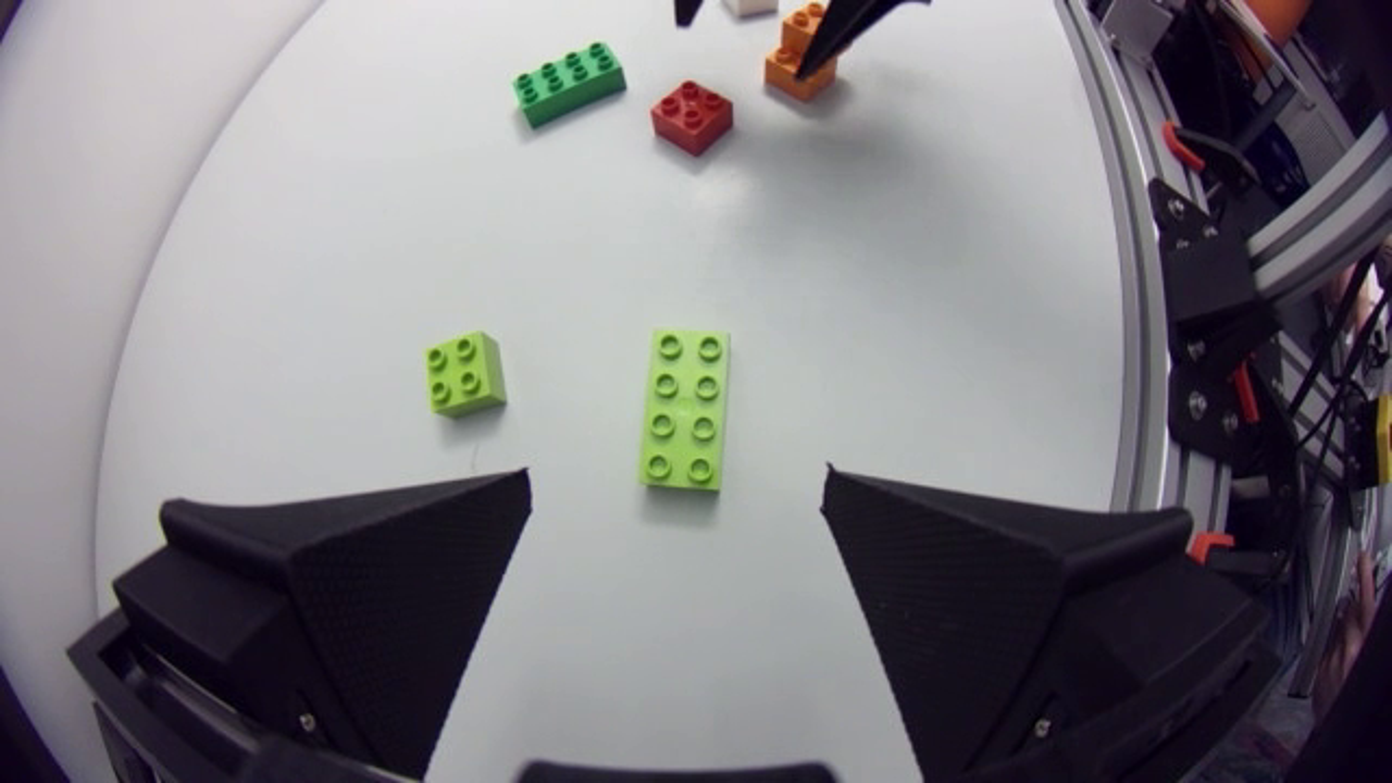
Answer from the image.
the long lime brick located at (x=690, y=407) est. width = 31 mm
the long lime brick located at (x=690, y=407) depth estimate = 191 mm
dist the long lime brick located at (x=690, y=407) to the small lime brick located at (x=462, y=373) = 101 mm
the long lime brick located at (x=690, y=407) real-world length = 62 mm
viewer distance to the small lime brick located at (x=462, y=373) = 204 mm
